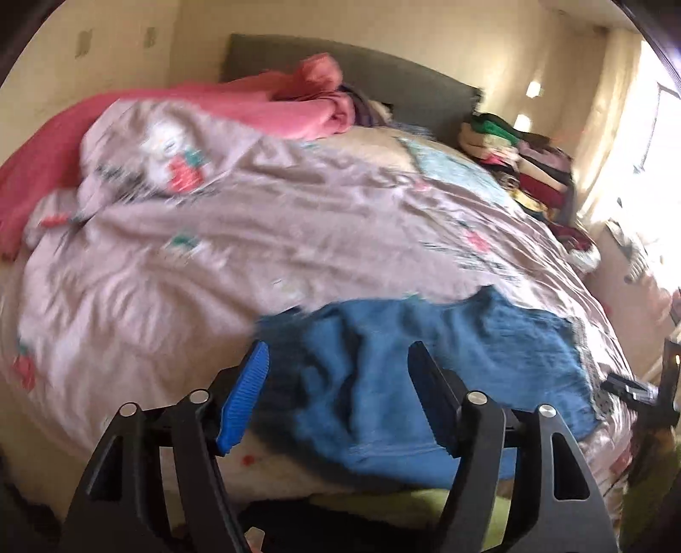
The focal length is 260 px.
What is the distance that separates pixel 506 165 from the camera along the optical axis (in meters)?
1.413

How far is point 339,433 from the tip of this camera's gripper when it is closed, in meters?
0.063

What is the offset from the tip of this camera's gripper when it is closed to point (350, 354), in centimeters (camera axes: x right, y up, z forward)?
(1.0, -2.0, 5.8)

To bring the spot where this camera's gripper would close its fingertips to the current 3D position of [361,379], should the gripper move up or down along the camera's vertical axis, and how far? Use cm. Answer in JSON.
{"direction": "down", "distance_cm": 3.8}

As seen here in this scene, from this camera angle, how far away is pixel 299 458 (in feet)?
0.520

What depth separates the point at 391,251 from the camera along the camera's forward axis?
1.203 ft

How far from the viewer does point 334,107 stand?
95.6 centimetres

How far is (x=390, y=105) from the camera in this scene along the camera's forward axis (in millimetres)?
1676

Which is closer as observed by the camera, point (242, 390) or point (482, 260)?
point (242, 390)

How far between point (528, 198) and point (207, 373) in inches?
81.60

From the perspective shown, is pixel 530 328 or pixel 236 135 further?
pixel 236 135

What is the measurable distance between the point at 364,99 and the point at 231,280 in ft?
5.122

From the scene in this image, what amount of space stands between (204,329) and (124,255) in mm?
165

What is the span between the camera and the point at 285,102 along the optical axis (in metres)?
0.729

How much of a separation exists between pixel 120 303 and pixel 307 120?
0.788 metres

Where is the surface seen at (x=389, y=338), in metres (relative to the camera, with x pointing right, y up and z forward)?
(0.046, -0.053, 0.230)

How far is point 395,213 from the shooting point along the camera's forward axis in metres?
0.451

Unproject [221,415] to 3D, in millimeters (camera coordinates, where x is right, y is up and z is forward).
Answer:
(-34, -40, 64)

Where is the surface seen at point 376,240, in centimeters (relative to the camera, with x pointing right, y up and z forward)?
(5.5, 5.7, 37.3)

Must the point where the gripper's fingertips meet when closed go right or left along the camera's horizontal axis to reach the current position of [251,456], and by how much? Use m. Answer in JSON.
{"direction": "left", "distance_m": 0.064}

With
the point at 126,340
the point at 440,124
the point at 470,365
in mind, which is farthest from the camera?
the point at 440,124

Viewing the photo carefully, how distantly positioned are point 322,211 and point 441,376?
347 millimetres

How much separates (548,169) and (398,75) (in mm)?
1351

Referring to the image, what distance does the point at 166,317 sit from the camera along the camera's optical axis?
0.200m

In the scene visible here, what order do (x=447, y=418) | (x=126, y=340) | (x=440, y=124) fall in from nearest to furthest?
(x=447, y=418) → (x=126, y=340) → (x=440, y=124)

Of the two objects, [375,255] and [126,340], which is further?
[375,255]

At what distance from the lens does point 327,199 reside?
0.419 meters
